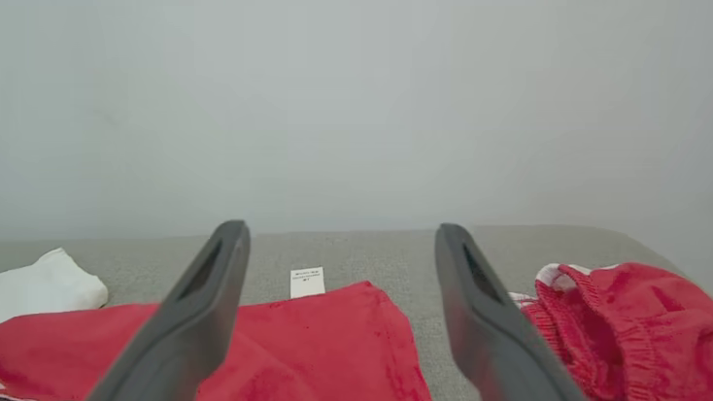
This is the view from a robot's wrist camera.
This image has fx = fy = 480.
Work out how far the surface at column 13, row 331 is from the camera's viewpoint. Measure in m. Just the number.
0.276
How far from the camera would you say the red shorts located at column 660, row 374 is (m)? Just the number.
0.246
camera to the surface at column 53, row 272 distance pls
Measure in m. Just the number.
0.391
